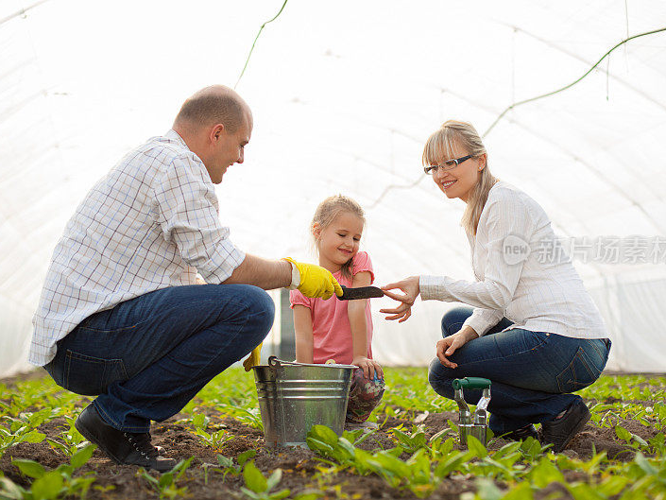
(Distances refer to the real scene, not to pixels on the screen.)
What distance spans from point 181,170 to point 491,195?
134 centimetres

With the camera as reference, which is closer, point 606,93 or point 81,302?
point 81,302

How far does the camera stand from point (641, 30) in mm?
4908

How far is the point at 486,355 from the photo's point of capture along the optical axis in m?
2.55

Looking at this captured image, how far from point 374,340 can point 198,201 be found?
1295 centimetres

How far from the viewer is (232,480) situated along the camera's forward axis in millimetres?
1953

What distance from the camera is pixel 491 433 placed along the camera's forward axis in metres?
2.49

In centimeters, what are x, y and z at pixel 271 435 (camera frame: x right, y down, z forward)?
(-26, 78, 251)

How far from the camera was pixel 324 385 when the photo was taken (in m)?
2.41

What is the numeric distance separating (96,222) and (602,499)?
188 centimetres

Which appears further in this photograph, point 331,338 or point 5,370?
point 5,370

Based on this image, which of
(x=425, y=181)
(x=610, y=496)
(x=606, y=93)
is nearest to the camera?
(x=610, y=496)

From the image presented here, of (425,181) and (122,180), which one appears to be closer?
(122,180)

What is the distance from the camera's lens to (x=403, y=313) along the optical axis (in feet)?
9.39

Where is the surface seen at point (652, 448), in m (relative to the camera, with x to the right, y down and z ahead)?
(1.24, 0.77, 2.33)

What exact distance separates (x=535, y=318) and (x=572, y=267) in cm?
31

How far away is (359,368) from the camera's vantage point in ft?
9.59

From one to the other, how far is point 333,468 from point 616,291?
311 inches

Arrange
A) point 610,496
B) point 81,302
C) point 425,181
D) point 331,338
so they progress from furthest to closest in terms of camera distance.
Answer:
1. point 425,181
2. point 331,338
3. point 81,302
4. point 610,496

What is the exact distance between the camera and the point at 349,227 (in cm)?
321

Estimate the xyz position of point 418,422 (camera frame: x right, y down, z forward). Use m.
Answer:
(0.52, 1.05, 3.62)

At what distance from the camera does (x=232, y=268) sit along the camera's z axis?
2.29m

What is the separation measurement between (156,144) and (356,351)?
4.67ft
